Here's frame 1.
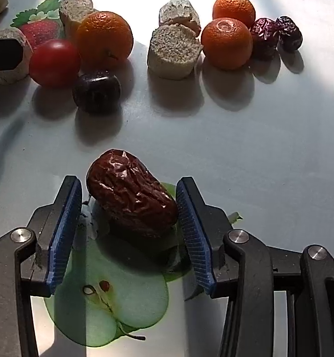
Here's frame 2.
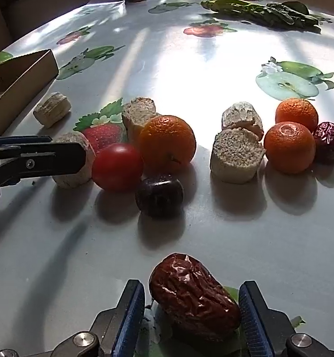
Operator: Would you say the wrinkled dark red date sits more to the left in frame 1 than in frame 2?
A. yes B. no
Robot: A
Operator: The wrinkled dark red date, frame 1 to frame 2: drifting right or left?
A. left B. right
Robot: B
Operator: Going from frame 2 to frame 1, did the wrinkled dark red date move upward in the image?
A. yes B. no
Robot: A
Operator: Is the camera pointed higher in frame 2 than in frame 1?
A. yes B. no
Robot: A
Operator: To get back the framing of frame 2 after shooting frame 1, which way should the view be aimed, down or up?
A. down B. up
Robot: B
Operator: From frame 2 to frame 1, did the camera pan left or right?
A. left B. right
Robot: B
